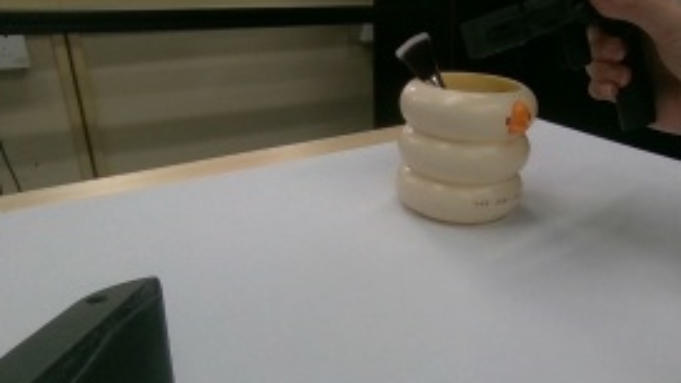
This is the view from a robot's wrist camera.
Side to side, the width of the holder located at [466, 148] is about 0.097 meters.
